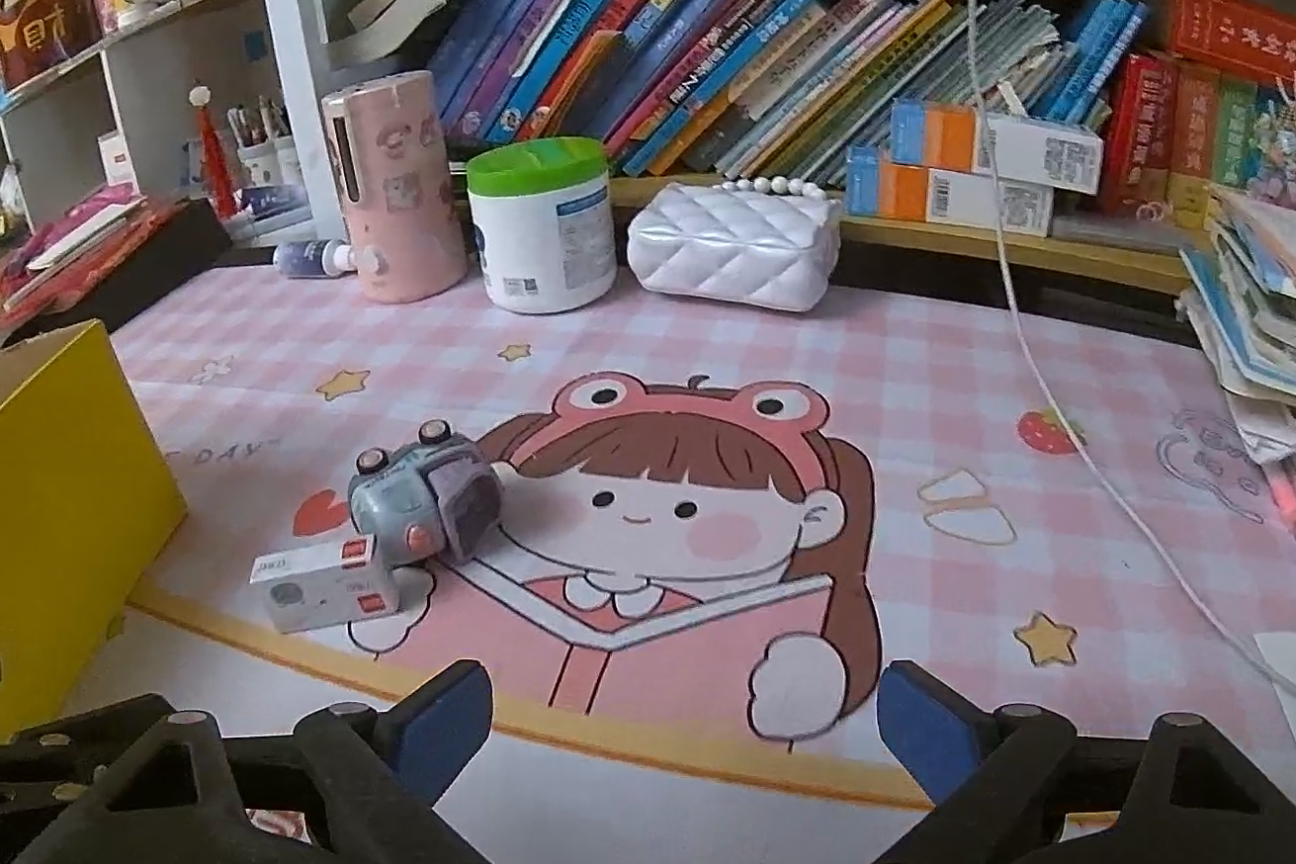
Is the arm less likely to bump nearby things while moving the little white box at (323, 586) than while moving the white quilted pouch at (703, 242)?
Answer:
yes
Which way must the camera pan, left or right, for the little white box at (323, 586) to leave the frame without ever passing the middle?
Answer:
right
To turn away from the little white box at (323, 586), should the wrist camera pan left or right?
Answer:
right
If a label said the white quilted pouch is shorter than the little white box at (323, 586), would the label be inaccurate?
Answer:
yes
